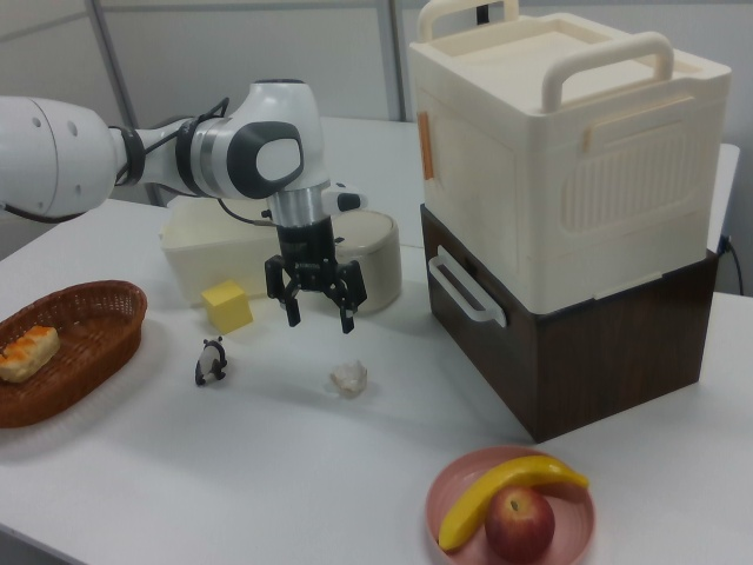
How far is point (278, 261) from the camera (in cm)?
100.2
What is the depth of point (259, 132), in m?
0.809
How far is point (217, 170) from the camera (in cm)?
81.1
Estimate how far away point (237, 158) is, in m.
0.799
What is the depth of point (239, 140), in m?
0.800
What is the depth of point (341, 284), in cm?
98.5
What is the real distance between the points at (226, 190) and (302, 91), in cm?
15.7
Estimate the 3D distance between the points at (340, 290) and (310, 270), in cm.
5.0
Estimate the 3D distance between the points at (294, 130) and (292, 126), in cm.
0.5
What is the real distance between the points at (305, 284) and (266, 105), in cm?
25.8
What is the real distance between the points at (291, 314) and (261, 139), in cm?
30.1
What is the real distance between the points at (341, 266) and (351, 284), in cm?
2.8
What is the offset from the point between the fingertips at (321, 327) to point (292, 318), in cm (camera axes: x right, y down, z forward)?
-4.3, -1.3, 0.8
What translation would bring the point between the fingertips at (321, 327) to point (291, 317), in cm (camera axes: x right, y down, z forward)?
-4.4, -1.5, 0.6
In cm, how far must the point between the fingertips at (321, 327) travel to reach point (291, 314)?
4.8
